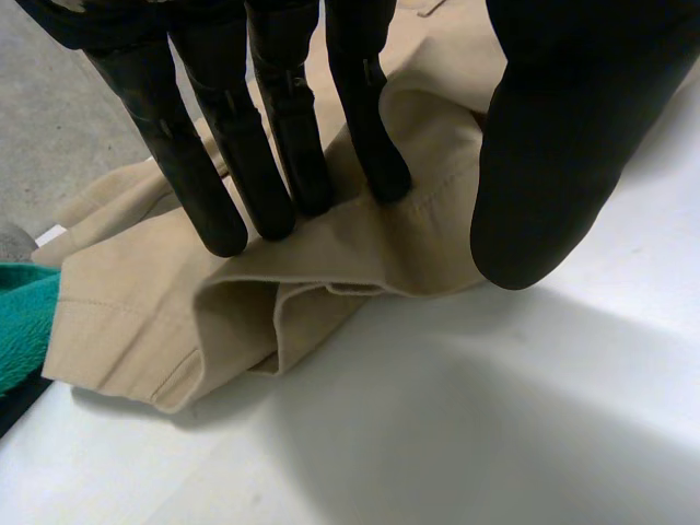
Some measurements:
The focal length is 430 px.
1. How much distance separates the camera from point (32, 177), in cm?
54 cm
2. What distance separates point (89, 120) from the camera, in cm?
55 cm
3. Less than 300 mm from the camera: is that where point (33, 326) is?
yes
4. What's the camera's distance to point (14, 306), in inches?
9 in
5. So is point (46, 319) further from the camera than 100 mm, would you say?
yes
